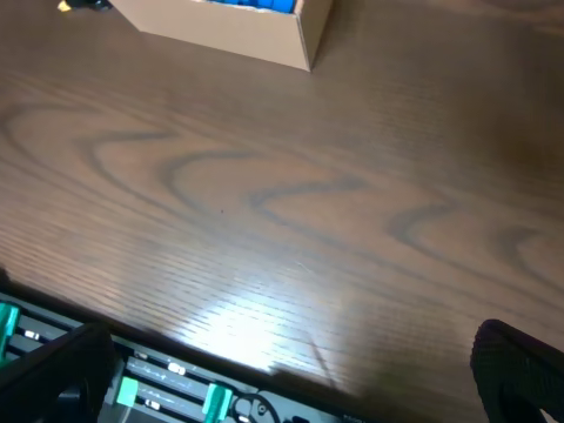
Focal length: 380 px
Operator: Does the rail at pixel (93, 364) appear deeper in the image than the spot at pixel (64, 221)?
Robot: no
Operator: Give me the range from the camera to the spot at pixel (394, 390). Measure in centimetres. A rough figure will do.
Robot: 34
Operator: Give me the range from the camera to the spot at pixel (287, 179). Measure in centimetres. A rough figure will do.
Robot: 37
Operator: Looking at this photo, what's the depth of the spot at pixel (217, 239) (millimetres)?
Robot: 379
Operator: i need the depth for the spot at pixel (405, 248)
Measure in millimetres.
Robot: 350
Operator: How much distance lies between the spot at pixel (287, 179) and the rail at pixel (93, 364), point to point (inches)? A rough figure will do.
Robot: 12
